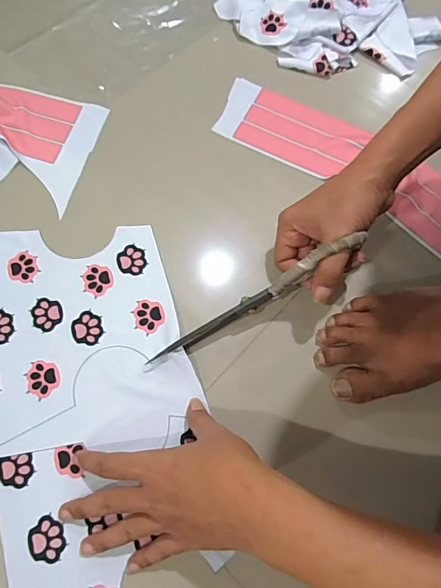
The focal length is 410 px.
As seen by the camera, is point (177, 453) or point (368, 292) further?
point (368, 292)

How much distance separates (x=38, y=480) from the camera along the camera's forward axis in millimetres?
364

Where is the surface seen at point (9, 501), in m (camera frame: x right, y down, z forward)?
(-0.193, 0.190, 0.353)

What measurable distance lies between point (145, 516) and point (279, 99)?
1.717 ft

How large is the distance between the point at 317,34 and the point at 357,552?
2.025 feet

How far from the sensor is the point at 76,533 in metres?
0.353

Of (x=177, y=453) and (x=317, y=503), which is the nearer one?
(x=317, y=503)

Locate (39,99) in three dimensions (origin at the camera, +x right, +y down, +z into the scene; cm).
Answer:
(-23.9, -25.4, 52.5)

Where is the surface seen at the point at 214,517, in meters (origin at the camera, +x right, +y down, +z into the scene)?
(-0.005, 0.156, 0.283)

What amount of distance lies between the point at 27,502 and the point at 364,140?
564 millimetres

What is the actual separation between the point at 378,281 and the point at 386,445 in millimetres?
178

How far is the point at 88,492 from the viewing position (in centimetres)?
36.6

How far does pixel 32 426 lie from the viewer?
1.248 feet

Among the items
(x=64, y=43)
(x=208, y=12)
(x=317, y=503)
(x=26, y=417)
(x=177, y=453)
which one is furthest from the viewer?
(x=208, y=12)

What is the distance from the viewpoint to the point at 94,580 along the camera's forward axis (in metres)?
0.342

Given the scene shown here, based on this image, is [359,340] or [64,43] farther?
[64,43]

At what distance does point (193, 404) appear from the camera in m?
0.401

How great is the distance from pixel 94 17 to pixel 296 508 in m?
0.664

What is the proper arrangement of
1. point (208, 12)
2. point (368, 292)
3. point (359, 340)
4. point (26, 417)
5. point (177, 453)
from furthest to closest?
point (208, 12), point (368, 292), point (359, 340), point (26, 417), point (177, 453)

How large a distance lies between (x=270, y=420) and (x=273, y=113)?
39.4 cm

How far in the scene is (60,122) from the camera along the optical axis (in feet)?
1.694

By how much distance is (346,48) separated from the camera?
60.3 cm

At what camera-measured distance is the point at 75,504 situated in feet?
1.142
